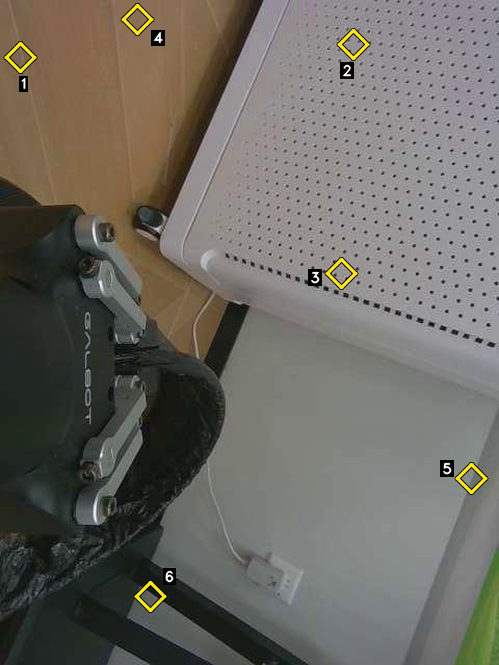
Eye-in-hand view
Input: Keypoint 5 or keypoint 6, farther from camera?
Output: keypoint 6
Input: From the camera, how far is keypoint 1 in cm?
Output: 39.6
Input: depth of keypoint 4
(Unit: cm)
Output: 50.2
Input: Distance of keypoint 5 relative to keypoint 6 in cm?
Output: 81.8
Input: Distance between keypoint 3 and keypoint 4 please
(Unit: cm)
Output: 40.6
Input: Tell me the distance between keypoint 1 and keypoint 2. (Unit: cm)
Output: 43.6
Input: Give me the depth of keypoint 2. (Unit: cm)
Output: 57.1
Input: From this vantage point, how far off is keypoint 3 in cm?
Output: 52.9
